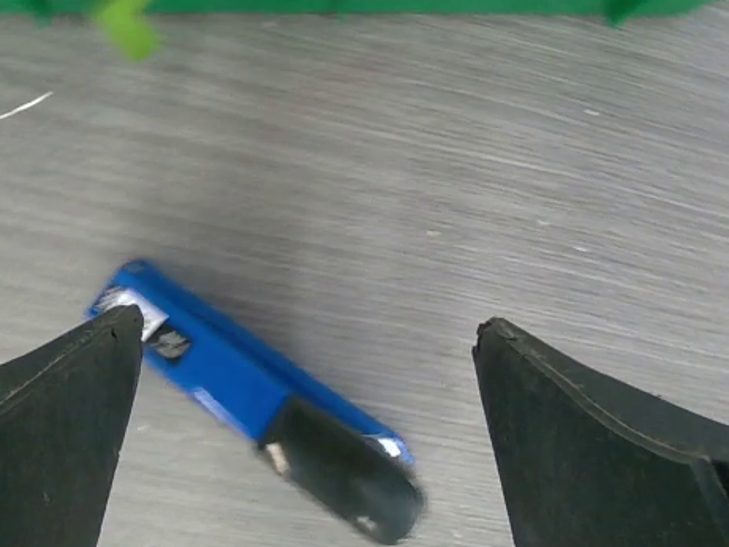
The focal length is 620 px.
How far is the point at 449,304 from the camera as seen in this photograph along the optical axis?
0.282m

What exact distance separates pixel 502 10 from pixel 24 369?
0.257 metres

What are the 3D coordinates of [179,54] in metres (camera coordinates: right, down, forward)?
(-0.081, -0.096, 0.262)

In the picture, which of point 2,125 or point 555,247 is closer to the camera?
point 2,125

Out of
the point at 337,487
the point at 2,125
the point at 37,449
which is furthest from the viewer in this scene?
the point at 2,125

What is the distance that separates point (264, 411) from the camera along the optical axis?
0.720ft

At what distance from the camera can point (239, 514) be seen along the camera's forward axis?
0.265 metres

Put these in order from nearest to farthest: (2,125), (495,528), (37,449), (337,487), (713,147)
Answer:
(37,449) < (337,487) < (2,125) < (495,528) < (713,147)

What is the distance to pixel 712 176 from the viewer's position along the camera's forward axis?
0.305 metres

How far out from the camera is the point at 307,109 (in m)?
0.272

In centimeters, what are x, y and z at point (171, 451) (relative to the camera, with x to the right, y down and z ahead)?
(-8.2, 7.6, 26.1)

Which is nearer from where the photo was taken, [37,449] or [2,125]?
[37,449]

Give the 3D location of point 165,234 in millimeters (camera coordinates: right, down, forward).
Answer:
(-86, -17, 261)

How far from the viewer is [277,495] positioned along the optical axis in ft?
0.880

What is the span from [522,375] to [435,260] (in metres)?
0.164

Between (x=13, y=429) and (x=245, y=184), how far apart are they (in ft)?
0.629

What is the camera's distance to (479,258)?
285 mm

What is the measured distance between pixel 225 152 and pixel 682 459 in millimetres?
229

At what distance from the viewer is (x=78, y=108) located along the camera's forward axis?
0.835 ft

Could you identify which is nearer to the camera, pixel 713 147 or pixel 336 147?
pixel 336 147

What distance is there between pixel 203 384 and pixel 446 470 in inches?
4.81

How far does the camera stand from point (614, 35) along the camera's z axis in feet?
0.975

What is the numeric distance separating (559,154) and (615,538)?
0.233 metres
